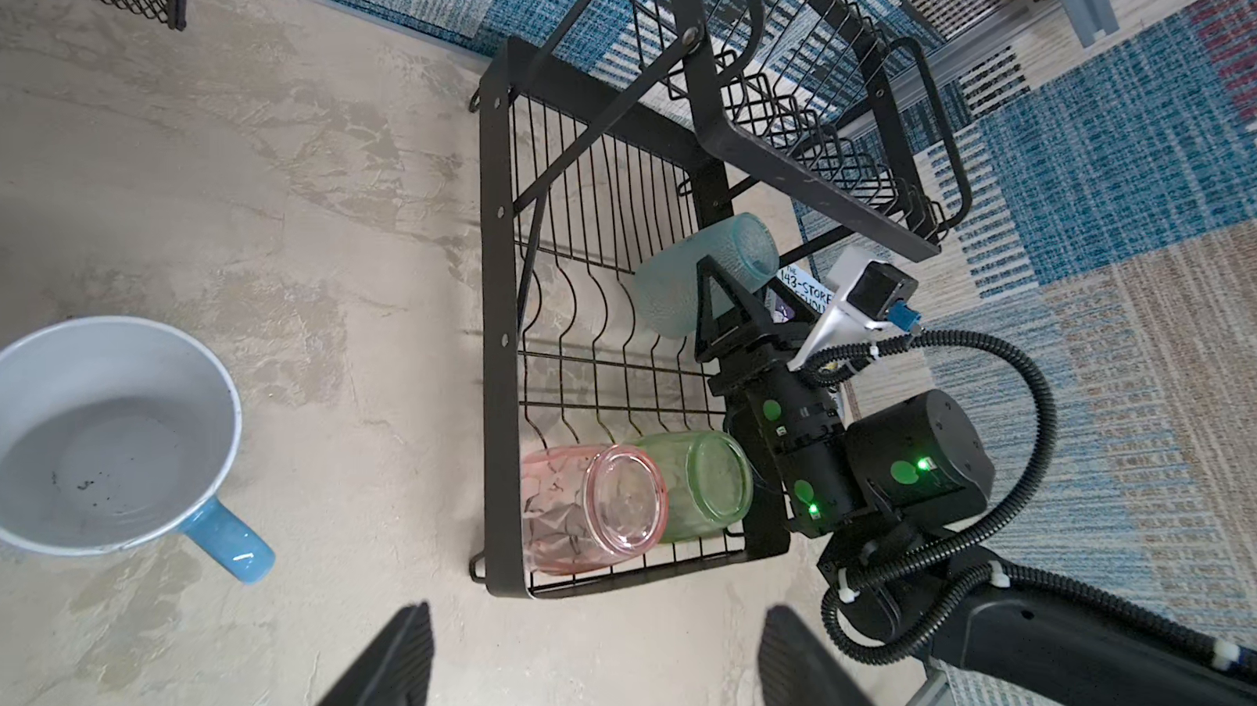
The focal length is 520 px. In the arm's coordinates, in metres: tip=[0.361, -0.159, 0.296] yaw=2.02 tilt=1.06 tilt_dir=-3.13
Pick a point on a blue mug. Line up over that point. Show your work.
Blue mug: at (94, 433)
Spot straight below the gripper: (300, 613)
Gap right in the picture ≈ -0.112 m
Gap up in the picture ≈ 0.077 m
Picture right, in the arm's axes = (cos(yaw), sin(yaw)) = (cos(2.02), sin(2.02)) = (-0.434, 0.901)
Picture up, in the arm's axes = (-sin(yaw), cos(yaw)) = (-0.901, -0.434)
Move = gap right * picture right + gap up * picture up = -0.112 * (-0.434, 0.901) + 0.077 * (-0.901, -0.434) = (-0.021, -0.134) m
Goal = tip + move = (0.361, -0.159) + (-0.021, -0.134) = (0.340, -0.293) m
Length of the move = sqrt((-0.021)^2 + (-0.134)^2) = 0.136 m
Lined up before the move (within 0.02 m)? 0.136 >= 0.02, so no
